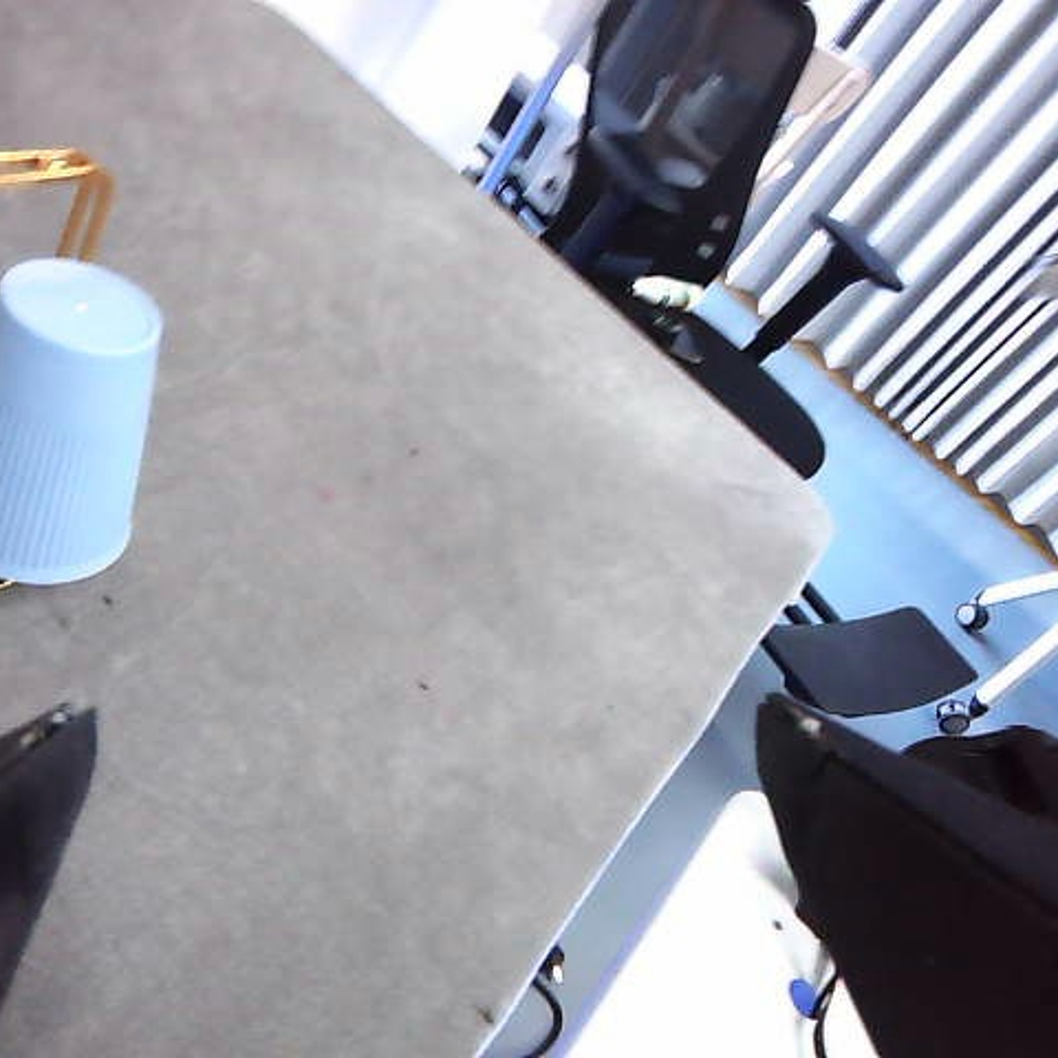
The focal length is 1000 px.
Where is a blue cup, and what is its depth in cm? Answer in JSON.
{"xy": [31, 483], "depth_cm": 37.0}
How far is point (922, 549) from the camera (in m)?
2.86
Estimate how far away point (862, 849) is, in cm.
10.7
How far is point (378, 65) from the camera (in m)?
1.26
